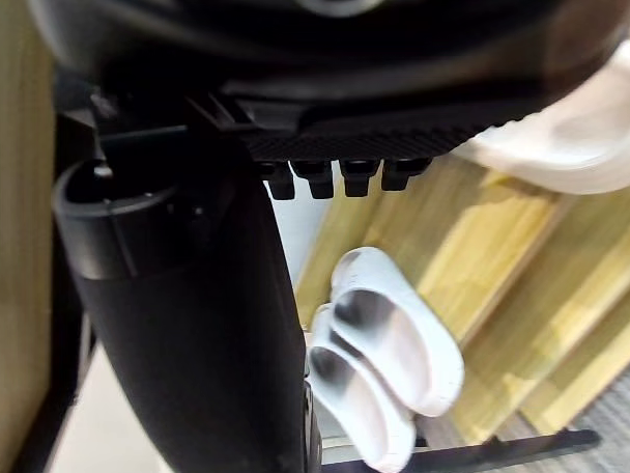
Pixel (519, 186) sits 23.9 cm from the camera.
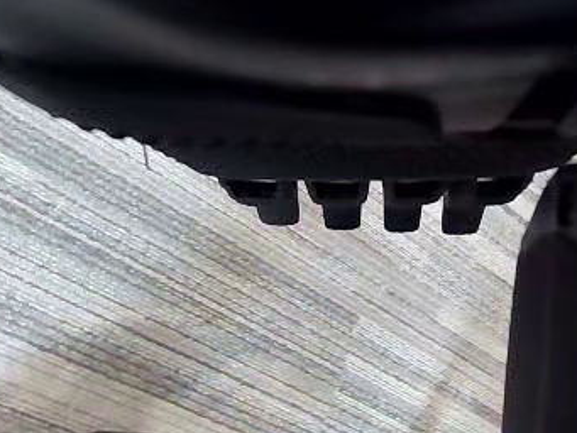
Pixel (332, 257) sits 51.2 cm from the camera.
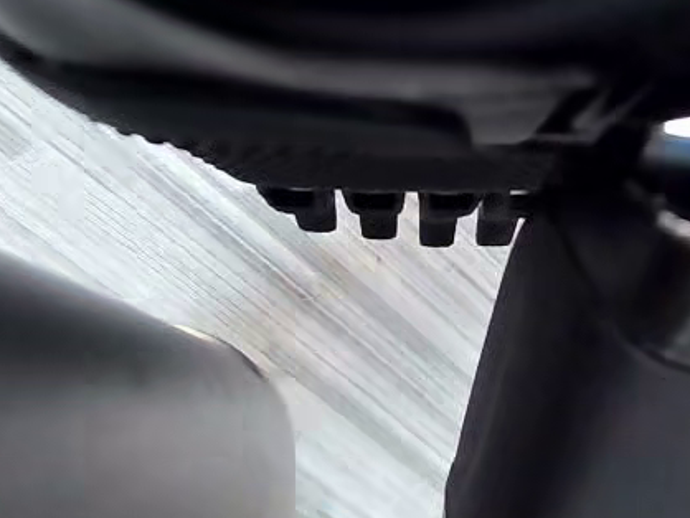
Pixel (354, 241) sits 67.1 cm from the camera.
